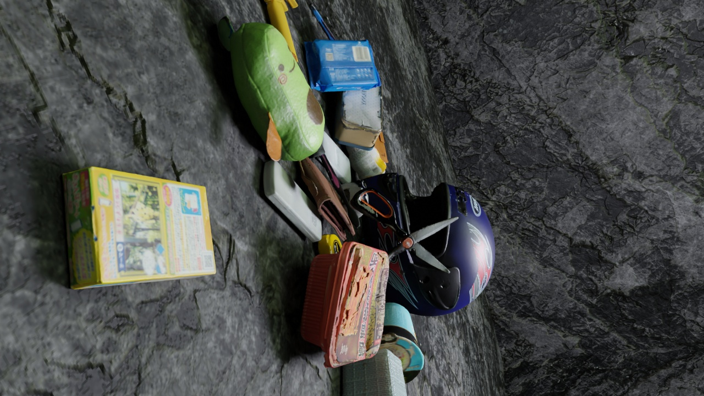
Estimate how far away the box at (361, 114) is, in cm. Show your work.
Endpoints: (358, 89), (358, 148)
True size ≈ 11.7 cm
Apparent size = 148 - 89 = 59 px
Focal length ≈ 500 px
Distance = focal length · true size / apparent size = 500 · 11.7 / 59 = 99.2 cm
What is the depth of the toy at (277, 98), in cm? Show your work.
Endpoints: (224, 16), (297, 161)
True size ≈ 21.6 cm
Apparent size = √((297 - 224)² + (161 - 16)²) = 162 px
Distance = focal length · true size / apparent size = 500 · 21.6 / 162 = 66.7 cm
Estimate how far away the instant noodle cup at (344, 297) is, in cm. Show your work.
Endpoints: (350, 242), (338, 367)
True size ≈ 17.8 cm
Apparent size = √((350 - 338)² + (367 - 242)²) = 126 px
Distance = focal length · true size / apparent size = 500 · 17.8 / 126 = 70.6 cm
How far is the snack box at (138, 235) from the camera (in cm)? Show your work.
Endpoints: (65, 226), (210, 226)
True size ≈ 12.2 cm
Apparent size = 210 - 65 = 145 px
Distance = focal length · true size / apparent size = 500 · 12.2 / 145 = 42.1 cm
